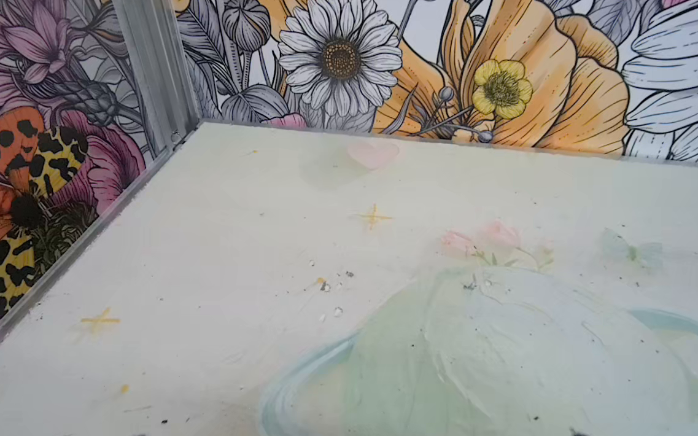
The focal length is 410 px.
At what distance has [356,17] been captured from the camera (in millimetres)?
411

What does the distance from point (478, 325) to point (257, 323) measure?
136mm

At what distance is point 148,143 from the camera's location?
477mm

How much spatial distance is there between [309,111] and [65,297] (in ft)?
0.973

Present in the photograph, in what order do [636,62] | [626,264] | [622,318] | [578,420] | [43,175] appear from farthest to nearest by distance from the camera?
[636,62]
[43,175]
[626,264]
[622,318]
[578,420]

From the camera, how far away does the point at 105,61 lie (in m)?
0.402

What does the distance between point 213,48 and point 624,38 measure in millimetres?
408

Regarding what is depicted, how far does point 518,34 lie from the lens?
38.9cm

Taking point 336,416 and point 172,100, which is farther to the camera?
point 172,100

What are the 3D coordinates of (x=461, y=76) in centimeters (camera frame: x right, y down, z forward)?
(11.6, -13.5, 42.3)

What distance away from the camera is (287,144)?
0.424 m

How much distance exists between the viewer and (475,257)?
296mm

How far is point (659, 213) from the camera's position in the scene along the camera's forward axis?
0.332m

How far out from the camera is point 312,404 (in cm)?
21.6

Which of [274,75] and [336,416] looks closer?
[336,416]

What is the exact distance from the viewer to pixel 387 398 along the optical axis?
0.217 m

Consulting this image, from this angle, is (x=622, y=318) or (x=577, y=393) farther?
(x=622, y=318)

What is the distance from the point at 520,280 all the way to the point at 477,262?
3.1 centimetres

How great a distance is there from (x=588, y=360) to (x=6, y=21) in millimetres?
437

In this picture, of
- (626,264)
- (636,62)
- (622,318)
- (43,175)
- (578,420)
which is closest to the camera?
(578,420)

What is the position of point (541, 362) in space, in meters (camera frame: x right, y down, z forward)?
(0.111, 0.078, 0.231)

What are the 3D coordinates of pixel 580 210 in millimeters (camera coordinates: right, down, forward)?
(193, -6, 337)

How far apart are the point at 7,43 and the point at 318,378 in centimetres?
31.0
